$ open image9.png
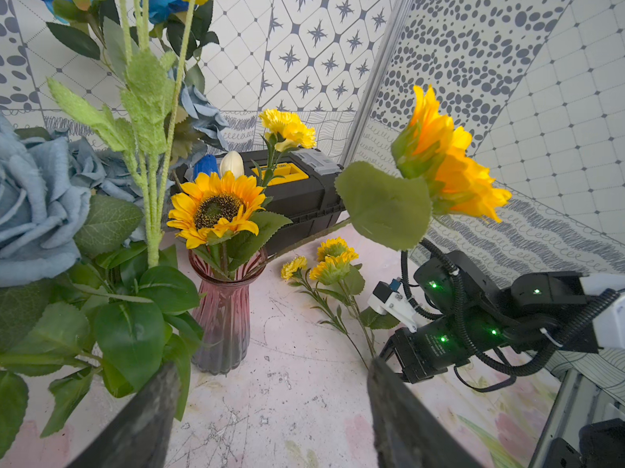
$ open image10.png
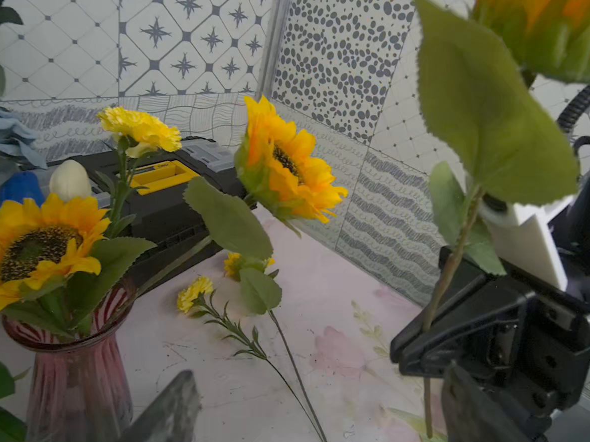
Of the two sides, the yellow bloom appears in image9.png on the left.
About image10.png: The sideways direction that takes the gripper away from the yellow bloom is right.
